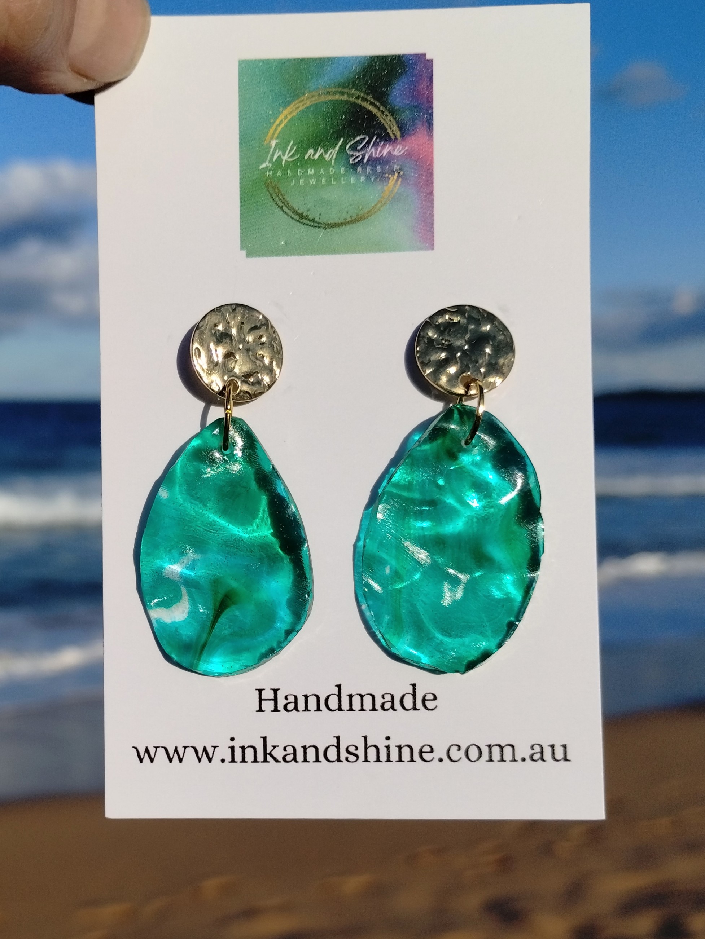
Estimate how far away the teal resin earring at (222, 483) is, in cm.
8.5
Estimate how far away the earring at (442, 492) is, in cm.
8.4
